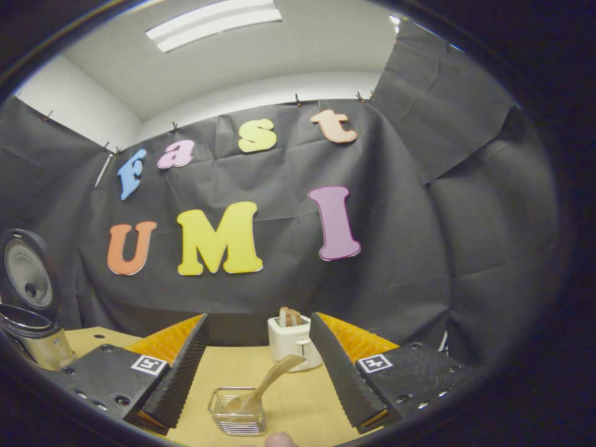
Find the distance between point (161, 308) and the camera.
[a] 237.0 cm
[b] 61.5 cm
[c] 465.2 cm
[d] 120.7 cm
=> b
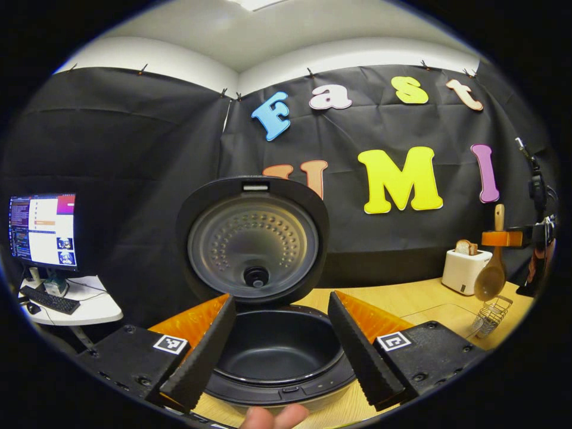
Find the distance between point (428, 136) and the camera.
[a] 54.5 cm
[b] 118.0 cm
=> a
